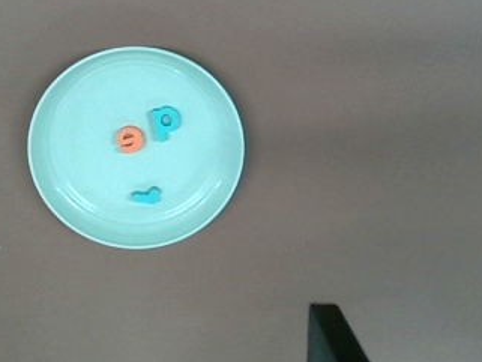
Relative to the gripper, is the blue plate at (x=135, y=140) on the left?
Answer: Yep.
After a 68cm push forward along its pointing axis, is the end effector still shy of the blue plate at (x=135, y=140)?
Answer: Nope.
